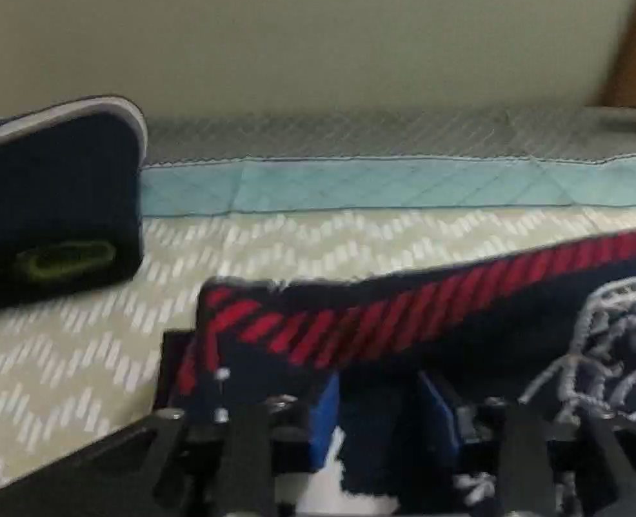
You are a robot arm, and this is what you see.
If I drew a straight line from the zigzag-patterned bedspread at (15, 368) to the spot at (558, 129), how long would it be? (Unit: cm)
=> 44.3 centimetres
Okay, the folded dark garment at (22, 208) versus the spot at (627, 284): which one's closer to the camera?
=> the spot at (627, 284)
